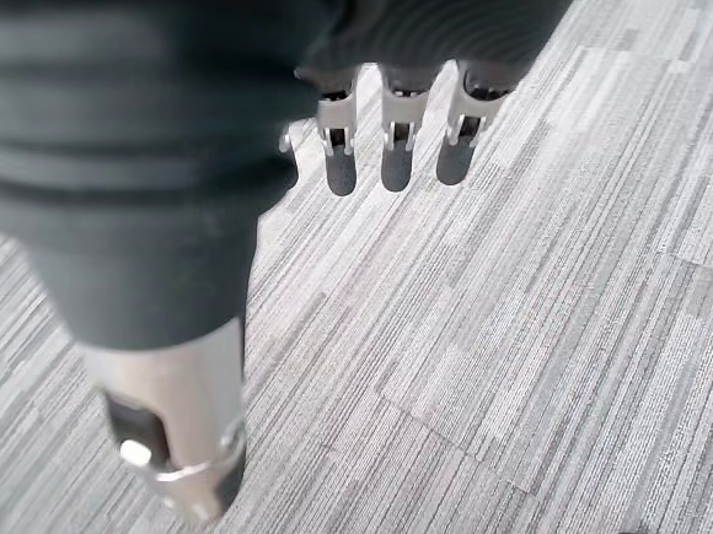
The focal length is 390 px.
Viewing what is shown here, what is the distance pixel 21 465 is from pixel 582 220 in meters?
0.988

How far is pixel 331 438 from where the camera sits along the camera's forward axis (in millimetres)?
537

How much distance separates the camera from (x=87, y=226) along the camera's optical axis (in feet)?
0.166

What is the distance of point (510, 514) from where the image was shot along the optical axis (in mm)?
474

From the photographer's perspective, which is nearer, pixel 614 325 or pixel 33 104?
pixel 33 104

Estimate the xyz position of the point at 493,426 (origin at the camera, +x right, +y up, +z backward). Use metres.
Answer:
(0.182, -0.214, -0.523)

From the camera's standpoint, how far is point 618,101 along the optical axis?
28.46 inches

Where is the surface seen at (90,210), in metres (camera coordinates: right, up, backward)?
(-0.036, 0.008, -0.050)

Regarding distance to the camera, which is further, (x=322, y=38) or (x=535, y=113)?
(x=535, y=113)

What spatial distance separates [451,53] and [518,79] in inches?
1.79

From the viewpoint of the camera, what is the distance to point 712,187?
2.063 feet

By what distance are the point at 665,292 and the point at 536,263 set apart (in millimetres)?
164

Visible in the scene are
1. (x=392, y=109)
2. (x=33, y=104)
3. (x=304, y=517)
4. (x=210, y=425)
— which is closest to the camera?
(x=33, y=104)

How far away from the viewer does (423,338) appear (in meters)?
0.587

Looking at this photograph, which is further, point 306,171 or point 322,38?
point 306,171

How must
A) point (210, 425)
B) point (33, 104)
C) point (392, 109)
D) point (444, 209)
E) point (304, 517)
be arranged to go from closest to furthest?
point (33, 104)
point (210, 425)
point (392, 109)
point (304, 517)
point (444, 209)

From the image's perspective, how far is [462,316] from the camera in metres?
0.595

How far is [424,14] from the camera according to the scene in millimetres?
71

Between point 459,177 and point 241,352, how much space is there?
0.142m

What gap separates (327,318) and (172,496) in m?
0.547

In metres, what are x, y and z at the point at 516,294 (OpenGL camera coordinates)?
(0.237, -0.042, -0.599)

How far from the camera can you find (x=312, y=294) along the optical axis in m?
0.643

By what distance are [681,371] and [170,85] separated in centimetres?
66.4
